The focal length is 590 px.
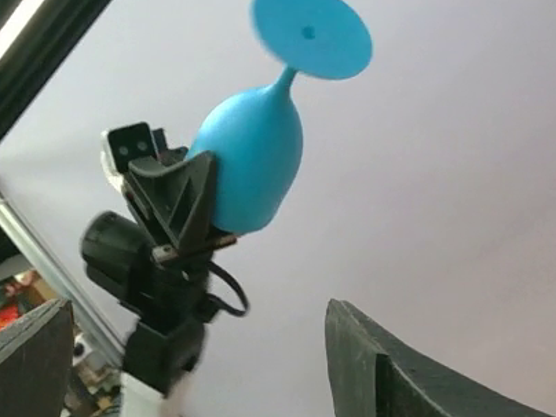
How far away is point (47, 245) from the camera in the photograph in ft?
3.22

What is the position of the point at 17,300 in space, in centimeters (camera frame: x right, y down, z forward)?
(-225.7, 79.6, 489.0)

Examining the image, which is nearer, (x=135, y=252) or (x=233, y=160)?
(x=233, y=160)

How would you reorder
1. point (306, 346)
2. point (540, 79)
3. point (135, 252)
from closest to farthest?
point (135, 252), point (540, 79), point (306, 346)

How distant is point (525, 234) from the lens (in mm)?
783

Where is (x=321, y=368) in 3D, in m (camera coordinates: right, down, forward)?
(0.063, 0.240, 0.888)

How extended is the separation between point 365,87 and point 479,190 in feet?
0.65

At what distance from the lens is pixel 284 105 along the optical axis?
406 mm

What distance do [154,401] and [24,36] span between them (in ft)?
9.39

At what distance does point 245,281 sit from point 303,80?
306 millimetres

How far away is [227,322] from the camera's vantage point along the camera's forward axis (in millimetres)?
917

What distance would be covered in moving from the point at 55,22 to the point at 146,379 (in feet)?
9.66

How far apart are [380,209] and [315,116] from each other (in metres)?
0.15

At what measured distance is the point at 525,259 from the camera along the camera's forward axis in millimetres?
788

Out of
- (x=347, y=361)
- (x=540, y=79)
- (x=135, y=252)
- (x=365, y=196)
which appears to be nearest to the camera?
(x=347, y=361)

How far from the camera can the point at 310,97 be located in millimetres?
823

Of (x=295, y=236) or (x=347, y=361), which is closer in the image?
(x=347, y=361)

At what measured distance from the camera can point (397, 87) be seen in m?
0.79

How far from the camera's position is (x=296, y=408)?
2.984ft

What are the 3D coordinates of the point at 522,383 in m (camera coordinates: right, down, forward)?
(0.325, 0.235, 0.815)

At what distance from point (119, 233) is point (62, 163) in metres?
0.47

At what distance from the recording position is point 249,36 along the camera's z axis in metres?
0.83

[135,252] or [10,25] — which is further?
[10,25]
